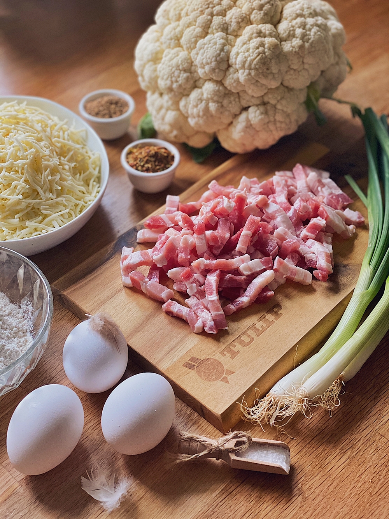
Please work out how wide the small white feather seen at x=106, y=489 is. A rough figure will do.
Around 2 centimetres.
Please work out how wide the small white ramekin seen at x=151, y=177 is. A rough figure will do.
Around 5 centimetres.
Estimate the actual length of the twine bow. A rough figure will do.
Around 5 centimetres.
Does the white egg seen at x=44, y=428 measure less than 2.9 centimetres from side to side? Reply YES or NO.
NO.
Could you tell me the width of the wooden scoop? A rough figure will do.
Around 2 centimetres.
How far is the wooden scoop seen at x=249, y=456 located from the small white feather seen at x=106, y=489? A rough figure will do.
Around 9 centimetres.
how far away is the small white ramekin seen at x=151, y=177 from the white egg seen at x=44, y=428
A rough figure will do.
Around 27 centimetres.
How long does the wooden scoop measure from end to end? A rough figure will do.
Around 7 centimetres.
